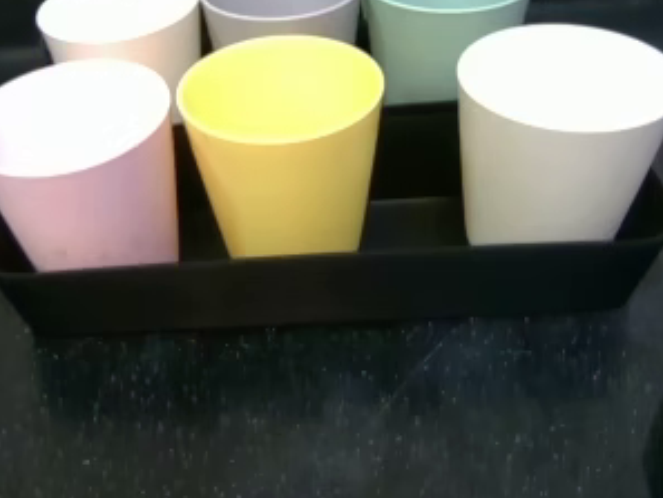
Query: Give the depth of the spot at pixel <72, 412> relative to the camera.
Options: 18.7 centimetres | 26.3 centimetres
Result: 26.3 centimetres
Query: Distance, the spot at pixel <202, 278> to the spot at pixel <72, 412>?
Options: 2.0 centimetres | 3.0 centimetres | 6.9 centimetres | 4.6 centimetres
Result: 6.9 centimetres
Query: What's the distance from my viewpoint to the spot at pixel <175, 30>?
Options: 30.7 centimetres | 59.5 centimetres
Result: 30.7 centimetres
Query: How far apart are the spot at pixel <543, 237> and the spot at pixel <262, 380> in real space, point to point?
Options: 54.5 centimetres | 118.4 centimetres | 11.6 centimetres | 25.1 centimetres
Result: 11.6 centimetres
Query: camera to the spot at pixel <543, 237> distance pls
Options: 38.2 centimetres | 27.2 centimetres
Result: 27.2 centimetres
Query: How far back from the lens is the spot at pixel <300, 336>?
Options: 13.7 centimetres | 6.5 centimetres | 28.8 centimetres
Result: 28.8 centimetres
